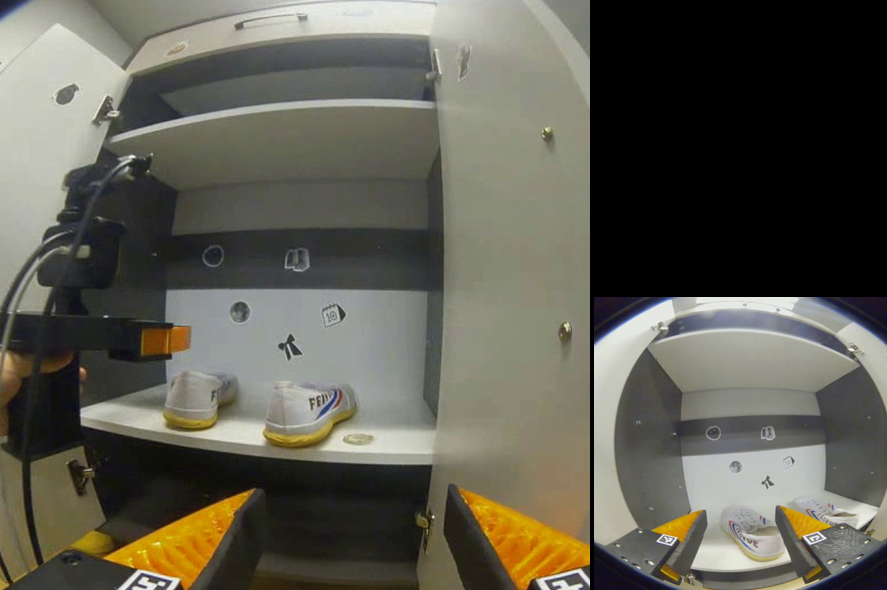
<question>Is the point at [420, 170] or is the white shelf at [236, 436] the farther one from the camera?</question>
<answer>the point at [420, 170]</answer>
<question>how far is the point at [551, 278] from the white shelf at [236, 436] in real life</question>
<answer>359 millimeters</answer>
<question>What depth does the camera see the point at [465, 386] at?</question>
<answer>230 millimeters</answer>
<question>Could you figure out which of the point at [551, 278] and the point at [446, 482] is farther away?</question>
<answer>the point at [446, 482]</answer>
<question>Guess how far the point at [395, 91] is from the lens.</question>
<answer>536 millimeters</answer>
